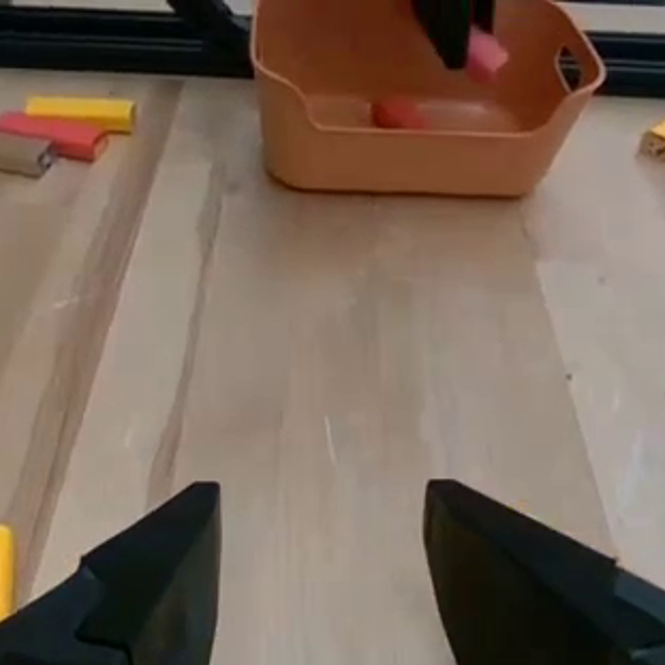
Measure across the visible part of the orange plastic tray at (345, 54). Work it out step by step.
Real span ≈ 18.3 cm
Edge pixels: (261, 98), (589, 98)
Apparent span = 589 - 261 = 328 px
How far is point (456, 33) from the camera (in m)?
0.40
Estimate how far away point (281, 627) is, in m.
0.26
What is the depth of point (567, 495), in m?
0.30
